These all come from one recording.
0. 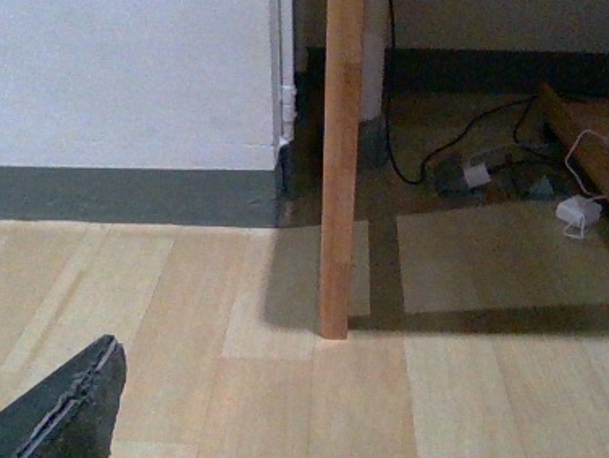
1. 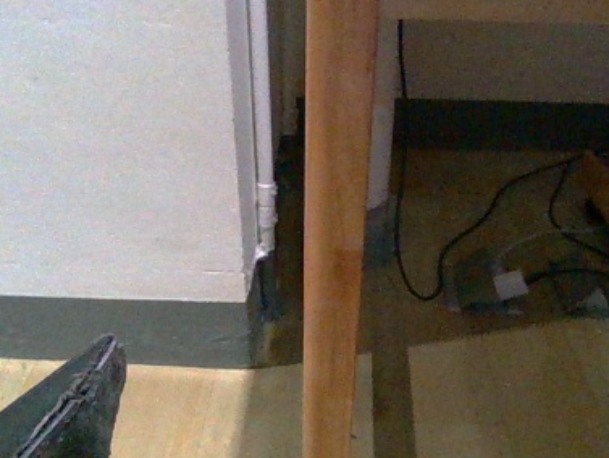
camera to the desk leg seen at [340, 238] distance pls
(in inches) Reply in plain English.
The depth of the desk leg seen at [340, 238] is 16.6 inches.
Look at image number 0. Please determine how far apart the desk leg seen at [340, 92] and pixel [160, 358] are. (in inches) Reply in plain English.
The segment joining the desk leg seen at [340, 92] and pixel [160, 358] has a length of 16.6 inches.
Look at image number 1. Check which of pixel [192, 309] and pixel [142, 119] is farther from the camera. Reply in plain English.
Of the two, pixel [192, 309] and pixel [142, 119], the farther is pixel [192, 309].
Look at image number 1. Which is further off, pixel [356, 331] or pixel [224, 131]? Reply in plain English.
Ranking pixel [356, 331] and pixel [224, 131] by depth, the farther comes out as pixel [224, 131].
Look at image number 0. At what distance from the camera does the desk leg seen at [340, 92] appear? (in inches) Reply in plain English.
The estimated depth of the desk leg seen at [340, 92] from the camera is 28.4 inches.
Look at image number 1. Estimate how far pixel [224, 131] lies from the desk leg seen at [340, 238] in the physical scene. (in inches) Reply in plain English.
In the real scene, the desk leg seen at [340, 238] and pixel [224, 131] are separated by 13.0 inches, point to point.
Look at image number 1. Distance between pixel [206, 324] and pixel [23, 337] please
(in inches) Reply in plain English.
Measured in 3D, the distance from pixel [206, 324] to pixel [23, 337] is 9.8 inches.
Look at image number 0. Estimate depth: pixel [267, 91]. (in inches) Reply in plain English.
The picture puts pixel [267, 91] at a depth of 41.6 inches.
